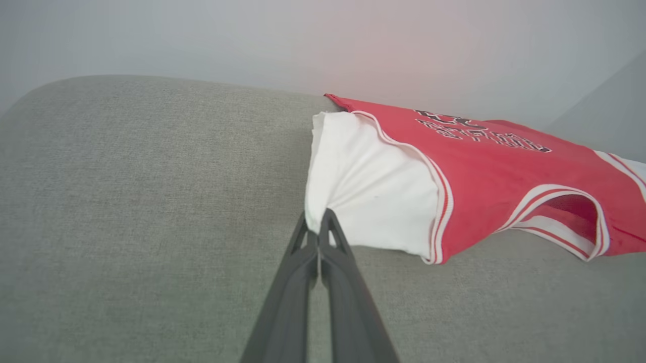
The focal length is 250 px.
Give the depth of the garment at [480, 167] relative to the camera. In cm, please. 22.3 centimeters
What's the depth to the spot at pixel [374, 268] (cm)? 19.7 centimeters
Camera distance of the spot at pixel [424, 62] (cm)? 43.9 centimeters
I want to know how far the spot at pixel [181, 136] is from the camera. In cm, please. 23.6 centimeters
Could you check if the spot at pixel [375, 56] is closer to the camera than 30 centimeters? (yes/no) No
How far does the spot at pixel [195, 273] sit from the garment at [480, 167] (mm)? 253 millimeters
